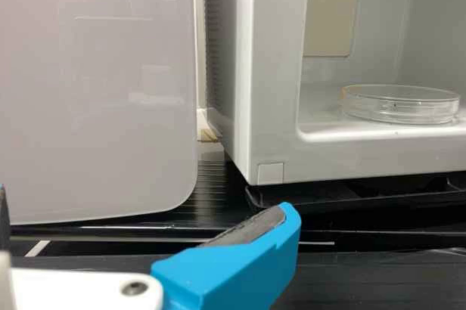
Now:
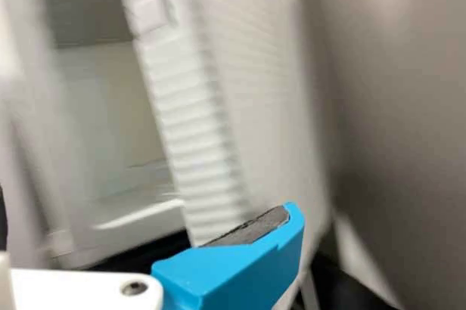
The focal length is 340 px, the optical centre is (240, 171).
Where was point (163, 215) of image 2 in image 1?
[388, 149]
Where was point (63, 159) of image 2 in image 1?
[288, 14]
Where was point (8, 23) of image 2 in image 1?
out of view
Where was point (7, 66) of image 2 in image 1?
out of view
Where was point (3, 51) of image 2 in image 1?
out of view
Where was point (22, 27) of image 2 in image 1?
out of view
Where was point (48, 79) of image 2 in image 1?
out of view
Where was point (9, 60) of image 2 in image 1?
out of view
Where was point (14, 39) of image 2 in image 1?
out of view
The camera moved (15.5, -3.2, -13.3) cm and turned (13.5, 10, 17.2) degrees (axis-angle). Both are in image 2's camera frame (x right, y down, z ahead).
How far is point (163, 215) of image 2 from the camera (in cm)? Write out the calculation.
In image 1: (388, 149)
Lens distortion: small
Corrected for the turn = (388, 149) rotated by (-13.5, -10, -17.2) degrees = (322, 196)
Shift in x = 322 - 163 = 159 px
Pixels from centre = 322 - 240 = 82 px
Depth = (focal length × move right - pixels from centre × move ahead) / shift = (340 × 15.5 - 82 × (-13.3)) / 159 = (5270 - (-1090.6)) / 159 = 6360.6 / 159 = 40.0 cm
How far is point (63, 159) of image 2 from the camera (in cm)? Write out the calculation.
In image 1: (288, 14)
Lens distortion: small
Corrected for the turn = (288, 14) rotated by (-13.5, -10, -17.2) degrees = (194, 104)
Shift in x = 194 - 63 = 131 px
Pixels from centre = 194 - 240 = -46 px
Depth = (focal length × move right - pixels from centre × move ahead) / shift = (340 × 15.5 - (-46) × (-13.3)) / 131 = (5270 - 611.8) / 131 = 4658.2 / 131 = 35.6 cm
